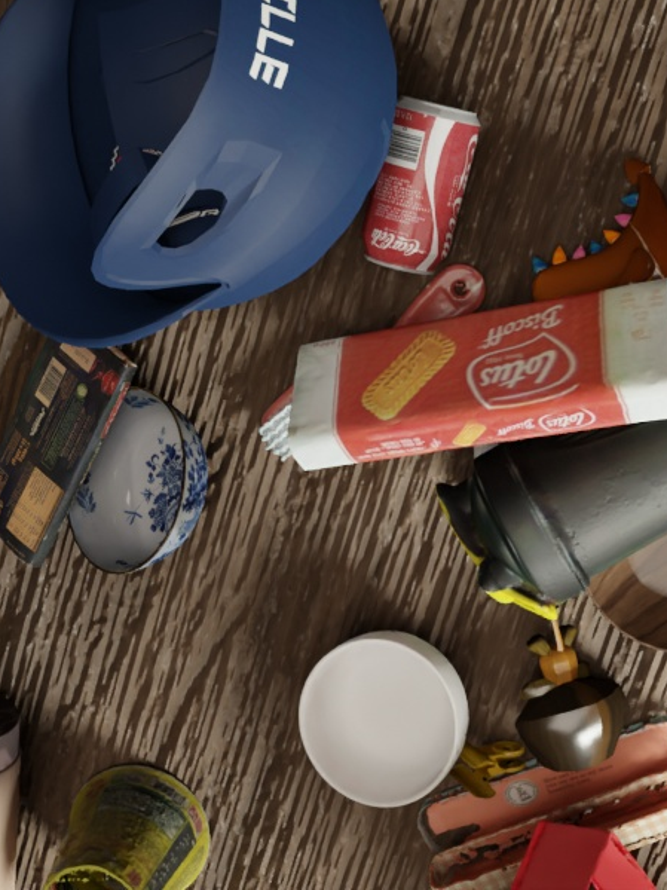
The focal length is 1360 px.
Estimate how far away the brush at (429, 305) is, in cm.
83.4
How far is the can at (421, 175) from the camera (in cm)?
79.8
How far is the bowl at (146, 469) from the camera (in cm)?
85.0
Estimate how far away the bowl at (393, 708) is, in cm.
85.3
